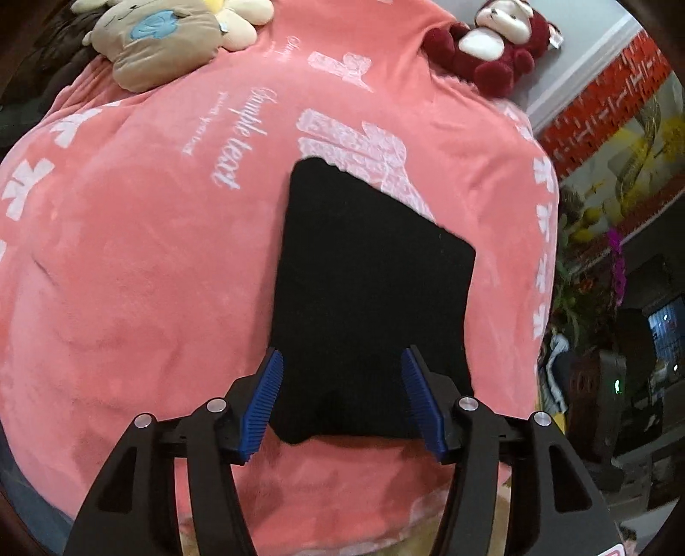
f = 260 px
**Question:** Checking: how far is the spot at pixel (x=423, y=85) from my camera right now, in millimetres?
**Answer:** Estimated at 750 millimeters.

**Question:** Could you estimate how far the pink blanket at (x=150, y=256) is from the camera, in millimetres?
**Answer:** Its depth is about 184 millimeters.

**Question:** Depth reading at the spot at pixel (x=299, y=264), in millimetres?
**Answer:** I'd say 234 millimeters.

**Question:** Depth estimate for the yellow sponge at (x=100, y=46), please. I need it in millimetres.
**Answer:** I can't find the yellow sponge in this picture.

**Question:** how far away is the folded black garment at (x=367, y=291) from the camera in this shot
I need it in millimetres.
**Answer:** It's roughly 250 millimeters from the lens.

